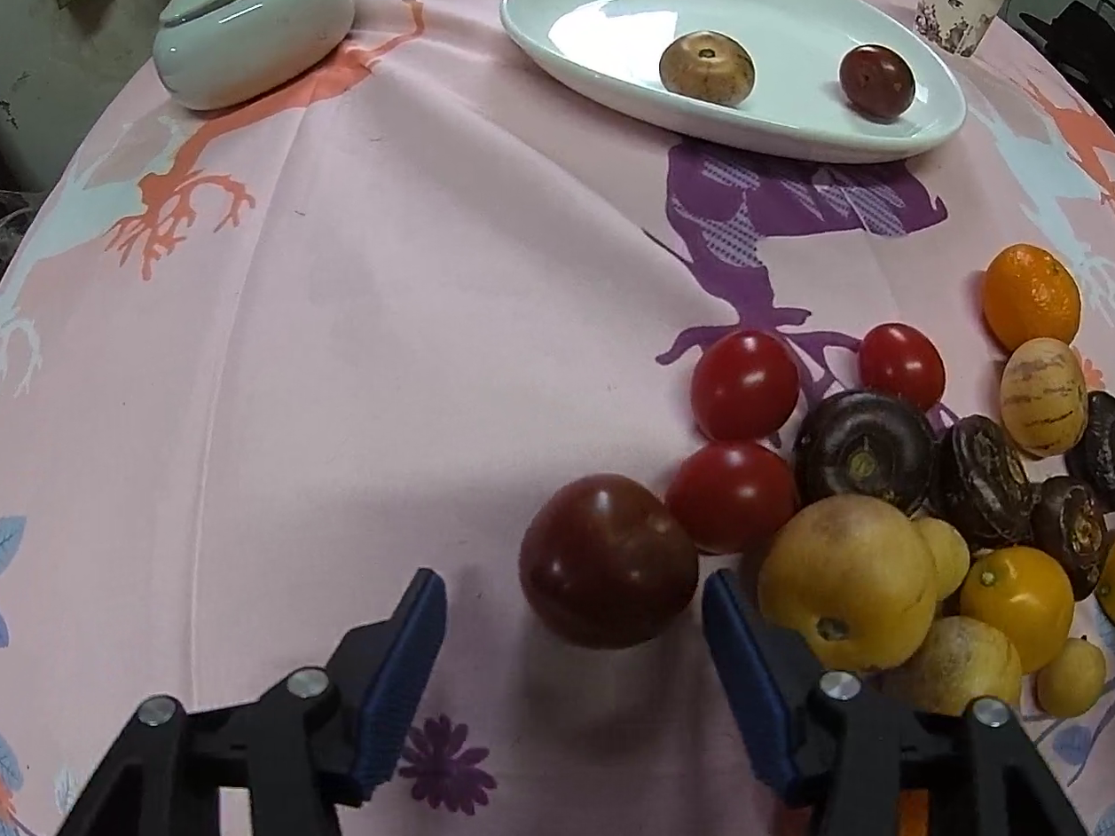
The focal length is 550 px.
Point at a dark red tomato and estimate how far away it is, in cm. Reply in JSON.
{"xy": [608, 559], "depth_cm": 10.9}
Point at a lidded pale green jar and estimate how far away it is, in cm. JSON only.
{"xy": [254, 27], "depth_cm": 20.0}
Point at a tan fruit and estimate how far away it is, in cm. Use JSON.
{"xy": [706, 68], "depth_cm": 18.4}
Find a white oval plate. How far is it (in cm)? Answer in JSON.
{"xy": [617, 9], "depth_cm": 25.6}
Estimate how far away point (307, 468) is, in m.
0.15
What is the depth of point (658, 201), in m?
0.19
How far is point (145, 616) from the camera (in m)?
0.13
